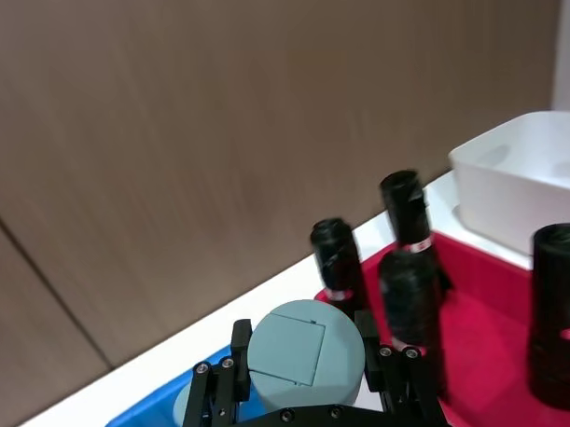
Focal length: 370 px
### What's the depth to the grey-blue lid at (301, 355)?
0.157 metres

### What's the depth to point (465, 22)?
0.604 metres

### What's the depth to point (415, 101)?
0.604 metres

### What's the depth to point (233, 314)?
0.517 metres

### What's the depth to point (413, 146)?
0.635 metres

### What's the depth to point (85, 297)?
0.433 metres

